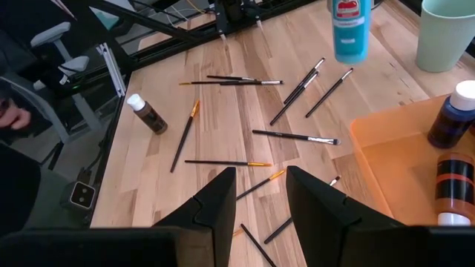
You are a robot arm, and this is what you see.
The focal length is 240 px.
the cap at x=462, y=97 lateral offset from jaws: Right by 9.2 inches
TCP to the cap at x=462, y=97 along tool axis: 6.6 inches
